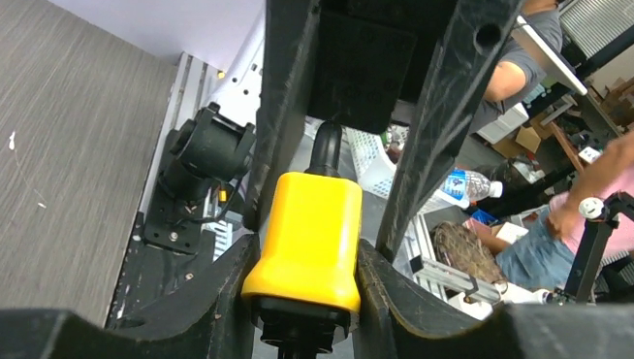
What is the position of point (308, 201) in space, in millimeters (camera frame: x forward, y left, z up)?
(107, 2, -6)

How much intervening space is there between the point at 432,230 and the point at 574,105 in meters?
4.777

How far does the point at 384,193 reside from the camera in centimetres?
86.4

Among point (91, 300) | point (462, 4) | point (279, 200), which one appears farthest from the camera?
point (91, 300)

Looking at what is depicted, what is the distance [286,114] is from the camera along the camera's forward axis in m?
0.140

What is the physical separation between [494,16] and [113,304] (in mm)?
442

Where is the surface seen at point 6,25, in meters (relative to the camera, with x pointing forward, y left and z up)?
(0.557, 0.421, 0.208)

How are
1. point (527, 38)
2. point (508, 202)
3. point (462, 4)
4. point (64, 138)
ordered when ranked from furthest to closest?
point (508, 202), point (527, 38), point (64, 138), point (462, 4)

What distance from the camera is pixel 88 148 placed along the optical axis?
523mm

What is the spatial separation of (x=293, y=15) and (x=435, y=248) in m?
1.139

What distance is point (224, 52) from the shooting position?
0.783m

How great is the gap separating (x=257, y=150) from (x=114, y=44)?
2.127 ft

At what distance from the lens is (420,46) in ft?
0.541

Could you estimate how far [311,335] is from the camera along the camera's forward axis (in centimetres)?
9.7

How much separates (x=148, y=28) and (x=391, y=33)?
671 mm

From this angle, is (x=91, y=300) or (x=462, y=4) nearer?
(x=462, y=4)

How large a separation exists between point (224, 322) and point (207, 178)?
0.449 m

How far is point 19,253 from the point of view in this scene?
40.3cm

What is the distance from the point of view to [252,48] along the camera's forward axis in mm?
481

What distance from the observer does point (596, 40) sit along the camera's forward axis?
13.735ft

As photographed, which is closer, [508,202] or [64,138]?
[64,138]

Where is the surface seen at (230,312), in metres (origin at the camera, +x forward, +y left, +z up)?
(0.094, 0.020, -0.030)

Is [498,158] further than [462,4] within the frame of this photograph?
Yes
